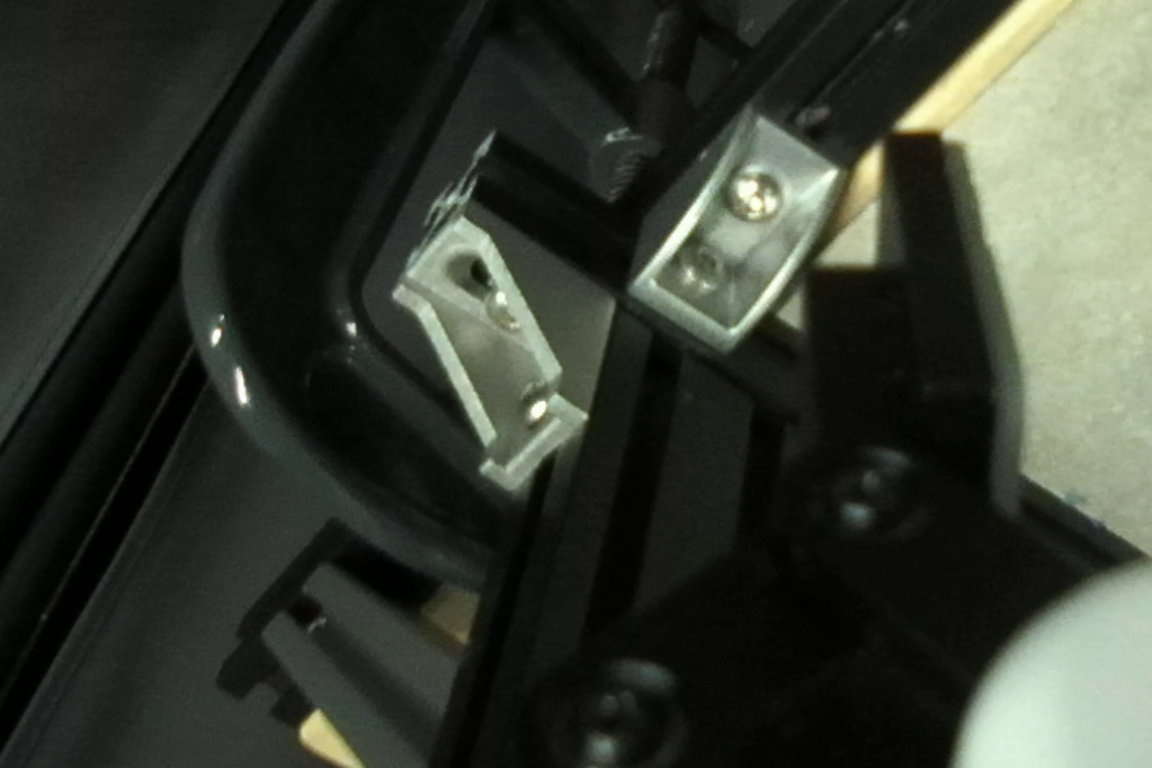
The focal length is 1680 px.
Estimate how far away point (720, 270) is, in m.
0.262
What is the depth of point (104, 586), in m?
0.600
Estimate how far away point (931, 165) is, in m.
0.138
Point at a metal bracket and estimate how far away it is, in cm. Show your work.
Pixel: (743, 217)
Opposite edges: (669, 323), (801, 140)
Apparent size = √((801 - 669)² + (323 - 140)²) = 226 px
True size ≈ 3.5 cm
Distance = focal length × true size / apparent size = 1680 × 3.5 / 226 = 26.0 cm
